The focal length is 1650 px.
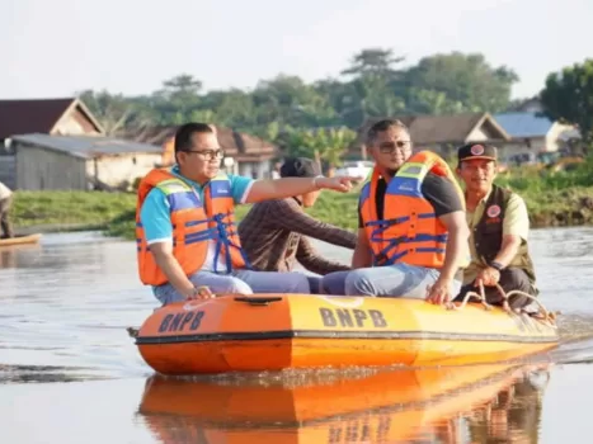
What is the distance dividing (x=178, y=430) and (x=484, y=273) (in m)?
3.16

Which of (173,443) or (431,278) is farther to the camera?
(431,278)

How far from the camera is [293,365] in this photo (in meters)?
9.62

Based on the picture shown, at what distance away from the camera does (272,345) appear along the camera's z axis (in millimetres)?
9494

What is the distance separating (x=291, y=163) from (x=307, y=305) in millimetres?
1667

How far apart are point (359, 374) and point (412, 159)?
53.3 inches

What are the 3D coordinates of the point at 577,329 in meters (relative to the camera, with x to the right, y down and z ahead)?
(2.12, 0.81, 12.49)

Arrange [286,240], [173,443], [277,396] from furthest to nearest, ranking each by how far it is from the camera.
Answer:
[286,240]
[277,396]
[173,443]

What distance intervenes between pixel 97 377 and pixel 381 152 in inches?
91.0

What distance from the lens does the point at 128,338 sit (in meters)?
12.8

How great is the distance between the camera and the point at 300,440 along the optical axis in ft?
25.4

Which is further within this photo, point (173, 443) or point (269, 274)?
point (269, 274)

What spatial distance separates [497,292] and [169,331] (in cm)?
241

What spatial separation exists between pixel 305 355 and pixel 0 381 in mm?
2172

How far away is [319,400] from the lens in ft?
29.7

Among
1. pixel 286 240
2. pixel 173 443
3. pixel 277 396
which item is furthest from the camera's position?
pixel 286 240

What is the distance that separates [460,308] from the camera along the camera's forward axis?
33.9 ft

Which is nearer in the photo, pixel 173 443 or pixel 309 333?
pixel 173 443

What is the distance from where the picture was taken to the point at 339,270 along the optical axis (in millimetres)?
11576

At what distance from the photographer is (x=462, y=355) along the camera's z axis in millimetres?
10357

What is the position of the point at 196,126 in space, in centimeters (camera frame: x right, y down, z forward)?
(-61, -58, 999)

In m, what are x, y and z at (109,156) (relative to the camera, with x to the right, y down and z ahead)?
(-5.70, -2.00, 50.53)

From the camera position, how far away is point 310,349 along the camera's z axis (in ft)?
31.4
